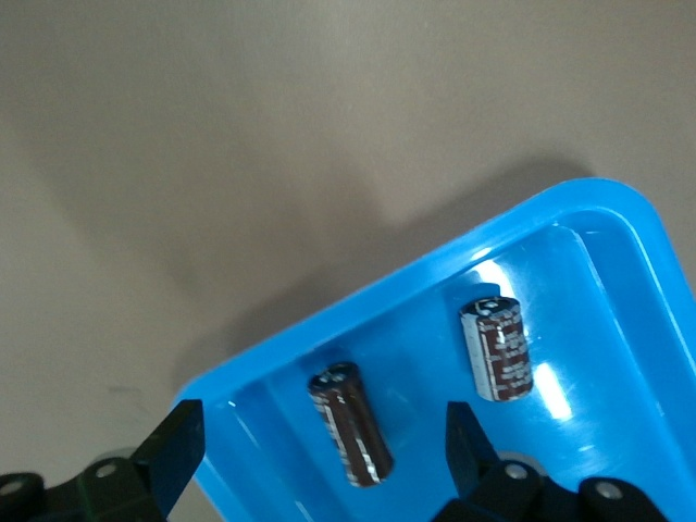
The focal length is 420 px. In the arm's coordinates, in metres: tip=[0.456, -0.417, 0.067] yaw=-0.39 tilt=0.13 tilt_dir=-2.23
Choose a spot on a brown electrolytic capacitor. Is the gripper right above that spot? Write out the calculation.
Brown electrolytic capacitor: at (337, 390)
Spot straight below the gripper: (337, 349)
Gap right in the image ≈ 0.002 m
Gap up in the image ≈ -0.011 m
Image right, in the arm's axes = (cos(yaw), sin(yaw)) = (cos(-0.39), sin(-0.39)) = (0.925, -0.380)
Image up, in the arm's axes = (-sin(yaw), cos(yaw)) = (0.380, 0.925)
Move = gap right · image right + gap up · image up = 0.002 · (0.925, -0.380) + (-0.011) · (0.380, 0.925) = (-0.002, -0.011) m
Target = tip + move = (0.456, -0.417) + (-0.002, -0.011) = (0.454, -0.428) m
Length of the move = √((-0.002)² + (-0.011)²) = 0.011 m
Lined up (within 0.02 m)? 0.011 < 0.02, so yes
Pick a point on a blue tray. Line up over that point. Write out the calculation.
Blue tray: at (583, 255)
Spot straight below the gripper: (337, 349)
Gap right in the image ≈ 0.130 m
Gap up in the image ≈ 0.052 m
Image right, in the arm's axes = (cos(yaw), sin(yaw)) = (cos(-0.39), sin(-0.39)) = (0.925, -0.380)
Image up, in the arm's axes = (-sin(yaw), cos(yaw)) = (0.380, 0.925)
Move = gap right · image right + gap up · image up = 0.130 · (0.925, -0.380) + 0.052 · (0.380, 0.925) = (0.140, -0.001) m
Target = tip + move = (0.456, -0.417) + (0.140, -0.001) = (0.596, -0.418) m
Length of the move = √(0.140² + (-0.001)²) = 0.140 m
Already lined up (within 0.02 m)? 0.140 ≥ 0.02, so no
